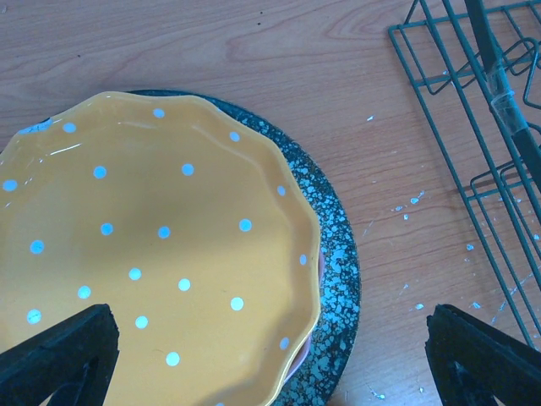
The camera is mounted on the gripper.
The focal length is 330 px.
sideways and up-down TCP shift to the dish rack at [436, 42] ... Right by 15.6 centimetres, then up by 8.0 centimetres
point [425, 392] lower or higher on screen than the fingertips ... Lower
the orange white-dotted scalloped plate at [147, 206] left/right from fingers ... Left by 7.3 centimetres
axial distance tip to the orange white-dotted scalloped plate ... 10.2 centimetres
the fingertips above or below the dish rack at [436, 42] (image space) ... Below
